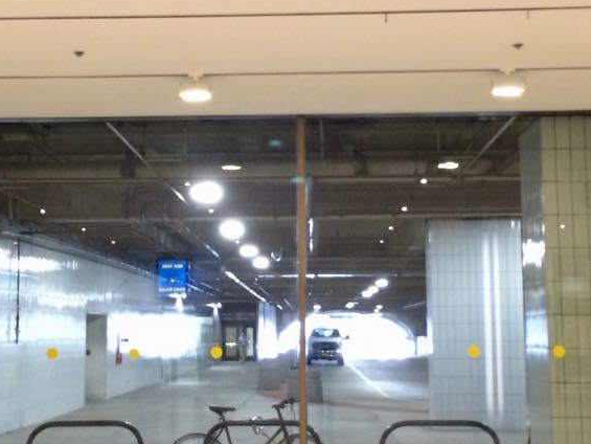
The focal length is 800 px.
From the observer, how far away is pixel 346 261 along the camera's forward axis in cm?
903

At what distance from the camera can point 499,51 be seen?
475cm

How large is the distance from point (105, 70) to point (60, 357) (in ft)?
19.7

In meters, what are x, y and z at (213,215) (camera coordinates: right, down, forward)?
(-0.77, -0.06, 7.54)

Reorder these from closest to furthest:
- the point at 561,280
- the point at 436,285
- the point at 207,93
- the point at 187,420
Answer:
1. the point at 207,93
2. the point at 561,280
3. the point at 187,420
4. the point at 436,285

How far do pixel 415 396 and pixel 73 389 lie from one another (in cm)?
447

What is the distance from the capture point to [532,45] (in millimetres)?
4676

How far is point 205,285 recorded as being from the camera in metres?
9.20

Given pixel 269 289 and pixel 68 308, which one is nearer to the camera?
pixel 269 289

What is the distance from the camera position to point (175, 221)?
25.9 ft

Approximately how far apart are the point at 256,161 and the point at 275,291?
1407 mm

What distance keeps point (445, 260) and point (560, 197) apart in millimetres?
2867

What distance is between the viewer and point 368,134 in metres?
6.62

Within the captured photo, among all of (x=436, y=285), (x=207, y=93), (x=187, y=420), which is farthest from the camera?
(x=436, y=285)

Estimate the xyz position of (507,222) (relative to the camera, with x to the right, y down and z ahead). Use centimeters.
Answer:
(194, 1, 741)

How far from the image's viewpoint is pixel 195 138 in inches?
263

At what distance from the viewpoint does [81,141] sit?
22.2ft

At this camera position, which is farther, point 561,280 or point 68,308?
point 68,308

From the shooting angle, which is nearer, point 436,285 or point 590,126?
point 590,126

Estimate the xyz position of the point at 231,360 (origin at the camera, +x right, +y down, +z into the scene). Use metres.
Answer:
(-0.61, 1.32, 7.56)

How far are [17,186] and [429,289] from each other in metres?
4.66

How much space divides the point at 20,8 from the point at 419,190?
4.60m

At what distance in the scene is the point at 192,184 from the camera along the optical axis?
7227 mm
